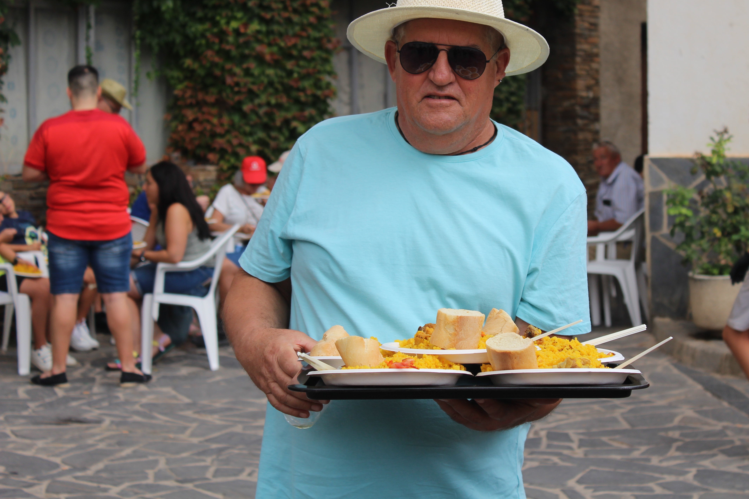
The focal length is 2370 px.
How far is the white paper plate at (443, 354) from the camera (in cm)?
307.3
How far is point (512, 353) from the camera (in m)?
3.040
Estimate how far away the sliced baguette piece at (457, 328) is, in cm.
308.6
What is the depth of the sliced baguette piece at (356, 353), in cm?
304.1
